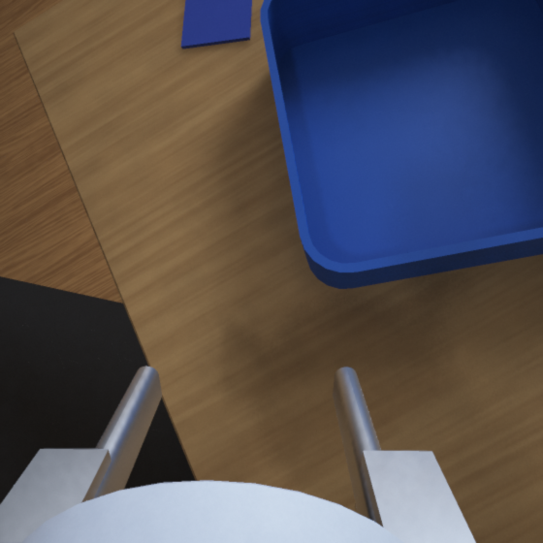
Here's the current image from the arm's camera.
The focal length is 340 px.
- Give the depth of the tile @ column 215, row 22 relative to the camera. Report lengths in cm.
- 23.9 centimeters
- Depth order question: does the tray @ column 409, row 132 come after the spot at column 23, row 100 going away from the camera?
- no
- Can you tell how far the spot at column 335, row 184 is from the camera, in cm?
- 19.7 centimeters
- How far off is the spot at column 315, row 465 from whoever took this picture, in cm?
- 17.0 centimeters
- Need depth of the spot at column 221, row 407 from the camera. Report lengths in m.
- 0.184 meters
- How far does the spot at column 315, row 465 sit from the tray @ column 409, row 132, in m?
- 0.186 meters
